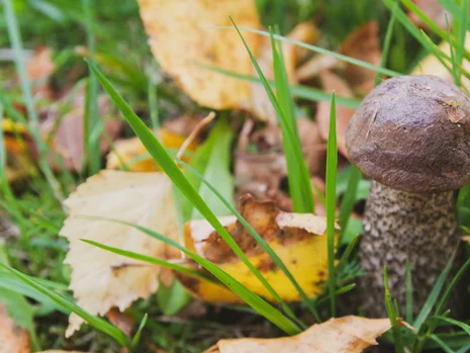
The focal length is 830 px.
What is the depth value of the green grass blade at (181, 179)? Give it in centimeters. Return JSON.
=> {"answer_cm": 28.7}
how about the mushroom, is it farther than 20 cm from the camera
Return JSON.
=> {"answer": true}
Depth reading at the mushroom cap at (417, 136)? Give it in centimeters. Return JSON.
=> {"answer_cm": 28.5}
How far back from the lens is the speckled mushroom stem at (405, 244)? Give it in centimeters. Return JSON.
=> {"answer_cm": 32.9}
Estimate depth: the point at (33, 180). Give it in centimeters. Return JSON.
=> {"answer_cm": 43.2}
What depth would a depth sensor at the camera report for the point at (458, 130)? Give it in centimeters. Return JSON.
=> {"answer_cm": 29.0}
